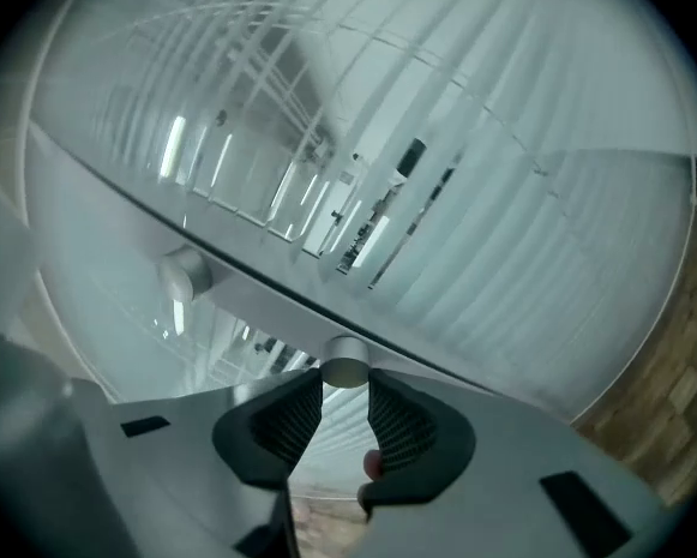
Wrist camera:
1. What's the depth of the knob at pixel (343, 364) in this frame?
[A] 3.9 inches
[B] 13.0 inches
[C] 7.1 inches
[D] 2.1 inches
[A]
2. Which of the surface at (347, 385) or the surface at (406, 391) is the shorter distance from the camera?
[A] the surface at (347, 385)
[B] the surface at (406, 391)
[B]
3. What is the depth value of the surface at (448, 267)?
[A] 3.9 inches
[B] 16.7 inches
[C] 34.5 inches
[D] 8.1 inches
[A]
